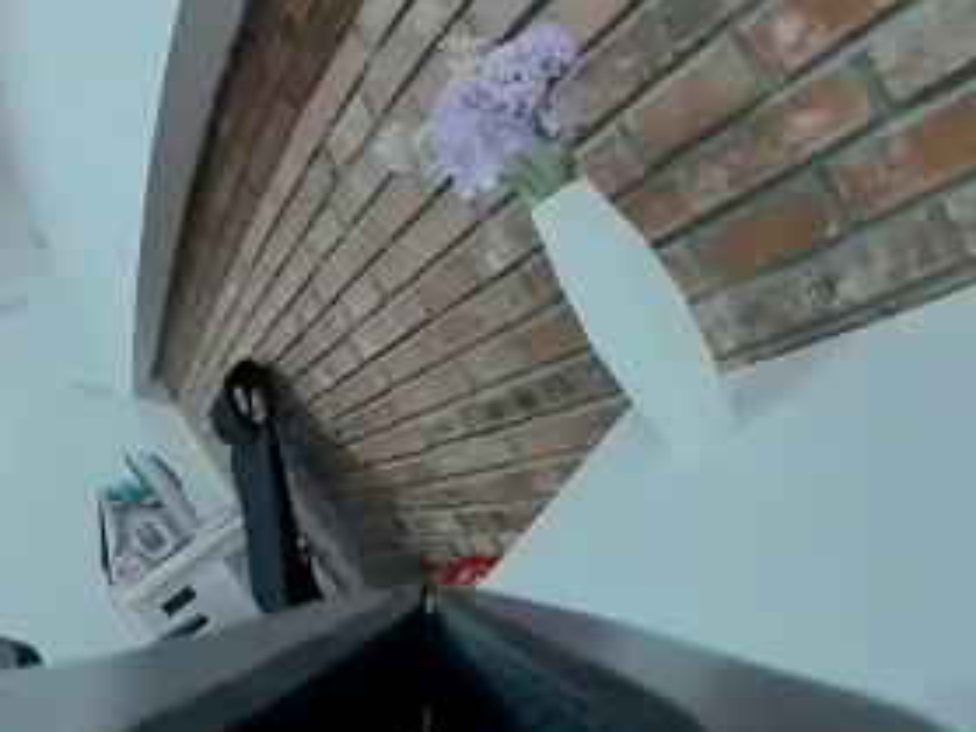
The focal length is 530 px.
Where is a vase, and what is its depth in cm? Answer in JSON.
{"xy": [624, 299], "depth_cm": 36.0}
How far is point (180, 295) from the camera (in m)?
1.552
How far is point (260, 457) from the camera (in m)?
1.076
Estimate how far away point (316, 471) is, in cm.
134.2
